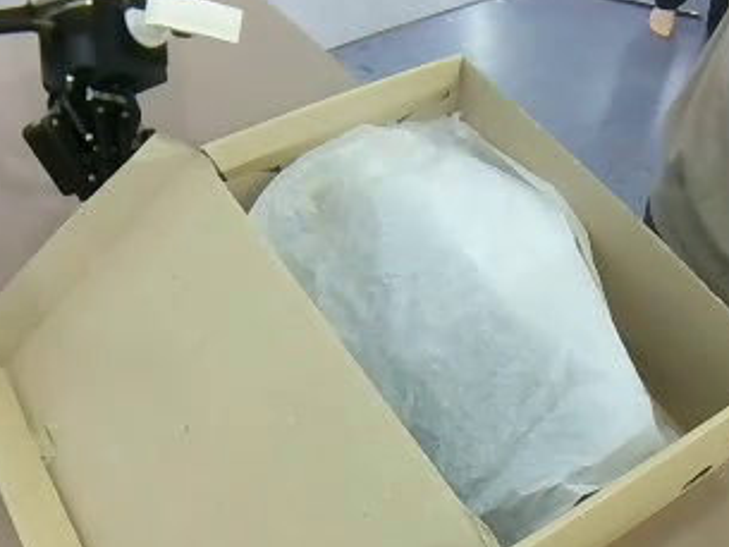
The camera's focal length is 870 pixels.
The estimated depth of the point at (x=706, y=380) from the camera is 48.0 centimeters.
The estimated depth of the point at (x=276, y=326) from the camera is 41.7 centimeters.
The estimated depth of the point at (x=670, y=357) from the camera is 50.1 centimeters.
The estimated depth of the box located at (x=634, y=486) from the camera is 39.4 centimeters.
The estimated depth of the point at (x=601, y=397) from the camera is 41.6 centimeters.
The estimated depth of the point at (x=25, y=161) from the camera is 76.1 centimeters.
